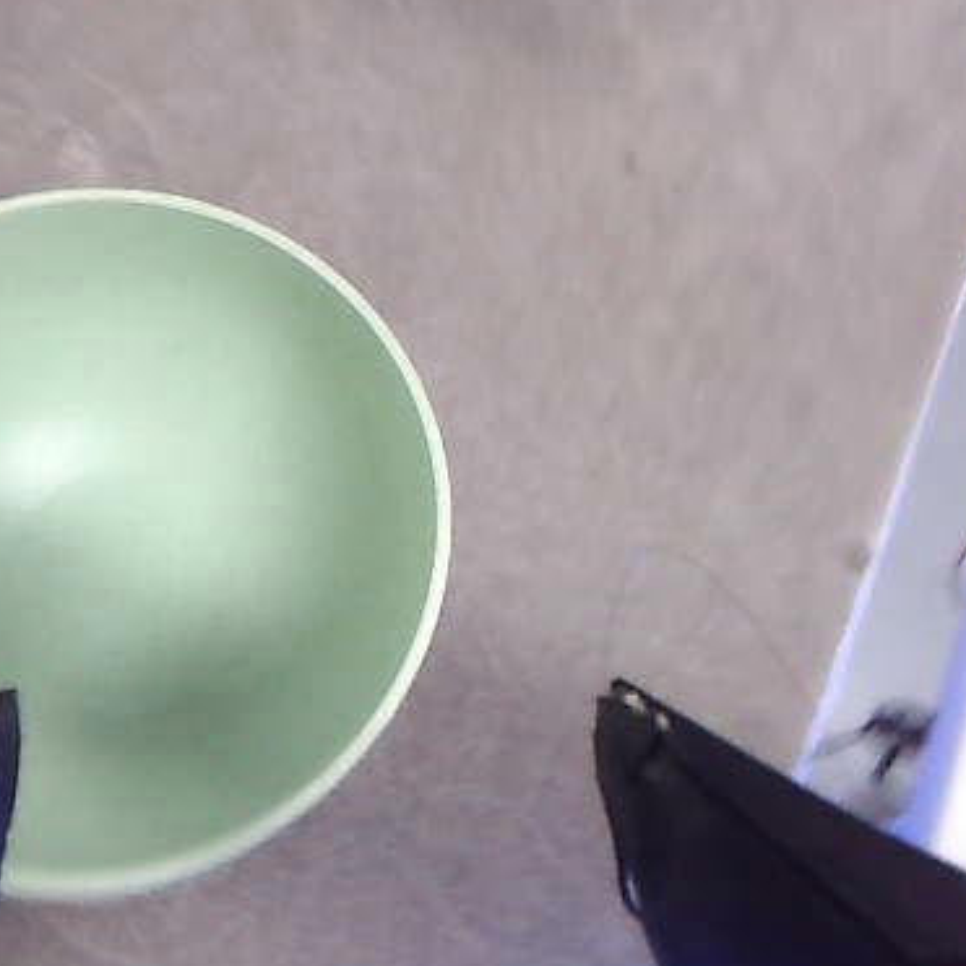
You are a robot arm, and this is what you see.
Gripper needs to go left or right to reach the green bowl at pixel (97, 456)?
Left!
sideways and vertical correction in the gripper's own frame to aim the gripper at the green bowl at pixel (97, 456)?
0.062 meters left / 0.040 meters down.
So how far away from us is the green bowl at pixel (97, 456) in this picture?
Approximately 0.343 meters.
